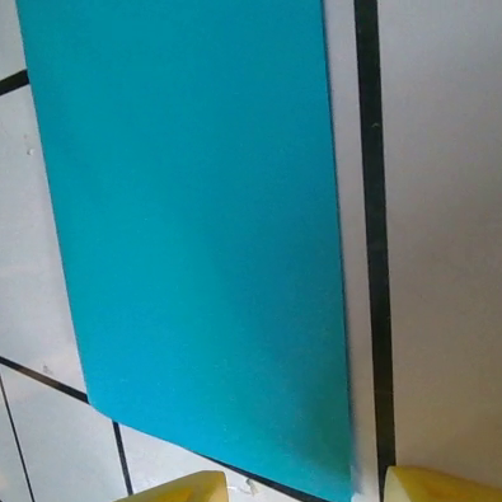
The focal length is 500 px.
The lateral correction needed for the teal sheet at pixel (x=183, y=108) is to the left.
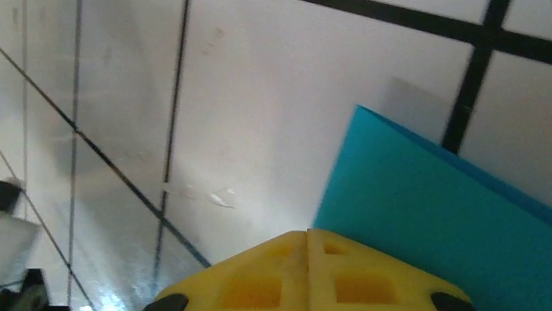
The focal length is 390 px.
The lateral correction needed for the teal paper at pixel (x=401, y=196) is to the right.
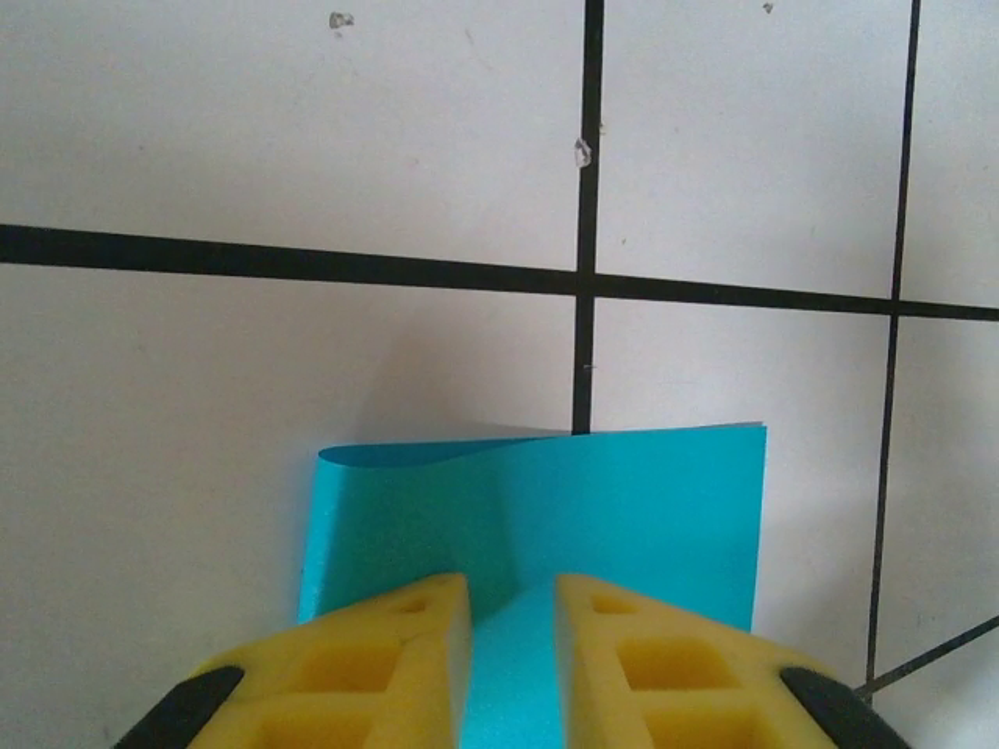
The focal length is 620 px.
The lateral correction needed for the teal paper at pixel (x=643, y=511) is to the right.
